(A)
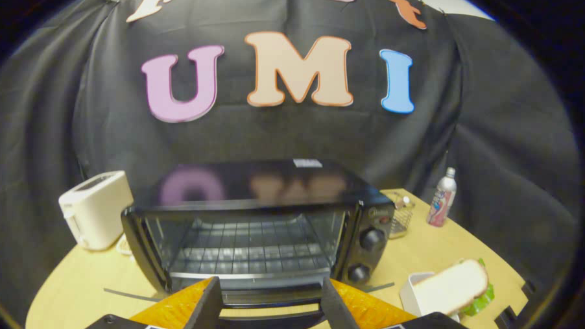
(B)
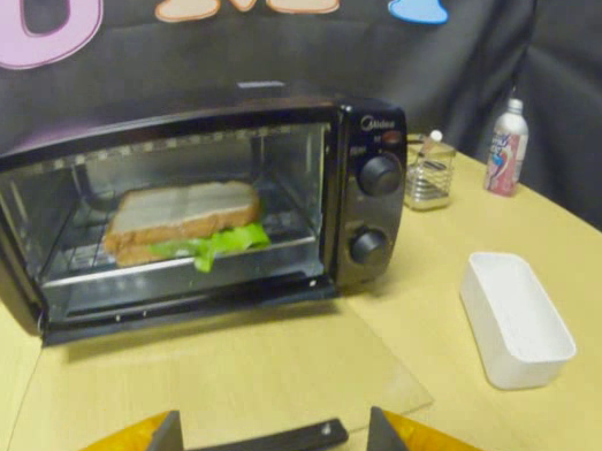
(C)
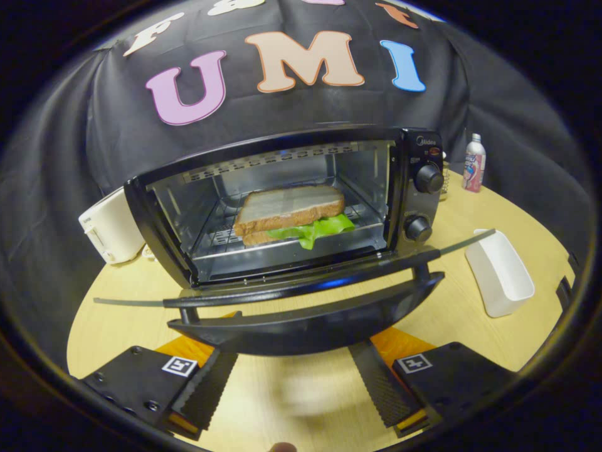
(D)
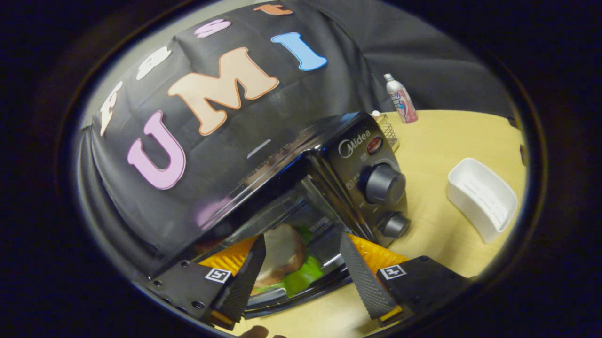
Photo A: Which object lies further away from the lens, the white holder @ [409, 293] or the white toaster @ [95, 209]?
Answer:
The white toaster
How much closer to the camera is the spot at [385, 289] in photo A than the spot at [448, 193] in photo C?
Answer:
14.9 cm
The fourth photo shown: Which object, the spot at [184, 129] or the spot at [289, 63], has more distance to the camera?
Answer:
The spot at [289, 63]
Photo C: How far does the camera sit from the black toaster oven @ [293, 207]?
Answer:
About 21.4 cm
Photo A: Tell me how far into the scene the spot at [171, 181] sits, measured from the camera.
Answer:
About 28.0 cm
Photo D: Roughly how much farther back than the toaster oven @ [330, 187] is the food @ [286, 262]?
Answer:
About 3.6 cm
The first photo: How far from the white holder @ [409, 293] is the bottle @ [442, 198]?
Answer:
About 38.2 cm
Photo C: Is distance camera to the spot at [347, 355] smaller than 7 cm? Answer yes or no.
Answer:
No
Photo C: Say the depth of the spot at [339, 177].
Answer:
About 37.2 cm
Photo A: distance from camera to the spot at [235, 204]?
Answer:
About 20.9 cm
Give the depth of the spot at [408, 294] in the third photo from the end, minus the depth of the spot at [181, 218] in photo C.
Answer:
14.4 cm
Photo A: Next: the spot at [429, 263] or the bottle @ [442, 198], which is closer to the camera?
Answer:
The spot at [429, 263]
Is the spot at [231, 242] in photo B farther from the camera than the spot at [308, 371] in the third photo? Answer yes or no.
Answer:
Yes
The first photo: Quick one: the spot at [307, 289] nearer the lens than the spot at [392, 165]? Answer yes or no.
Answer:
Yes
